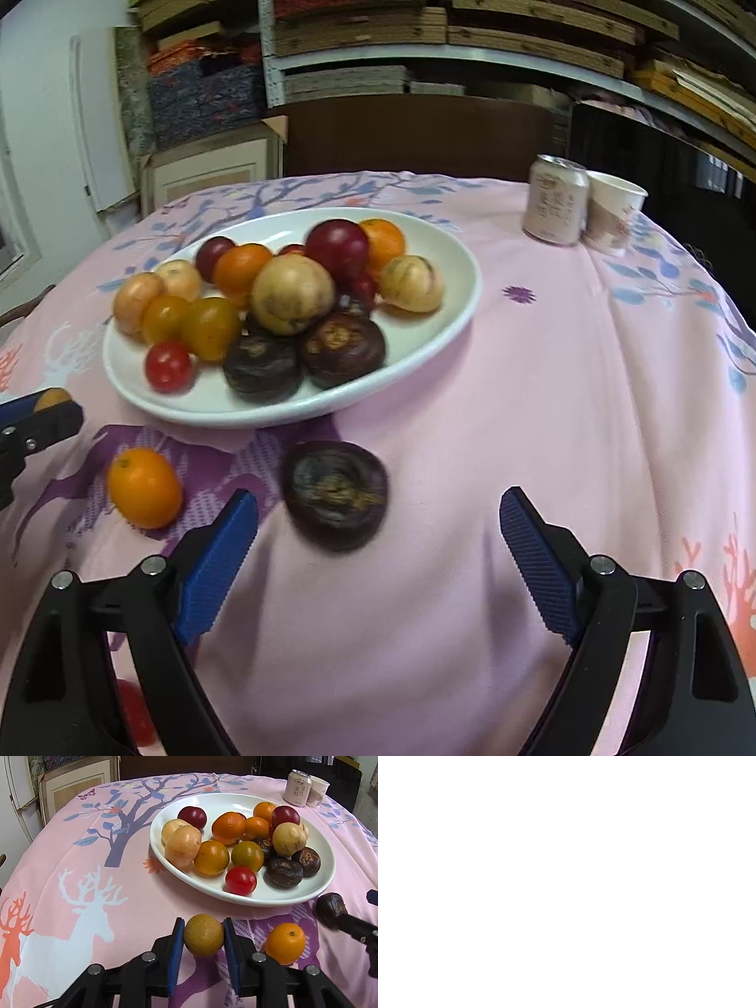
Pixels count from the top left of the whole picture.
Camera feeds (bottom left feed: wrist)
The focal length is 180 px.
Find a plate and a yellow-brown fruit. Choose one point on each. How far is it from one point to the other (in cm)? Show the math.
Plate: pixel (323, 888), depth ≈ 15.1 cm
Yellow-brown fruit: pixel (203, 935), depth ≈ 10.5 cm
Gap in the image plane ≈ 12.4 cm
Depth gap = 15.1 − 10.5 = 4.6 cm
Straight-line distance = √(gap in the image plane² + depth gap²) = √(12.4² + 4.6²) = 13.2 cm
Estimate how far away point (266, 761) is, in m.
0.861
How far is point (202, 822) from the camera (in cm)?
23.5
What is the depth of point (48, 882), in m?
0.177
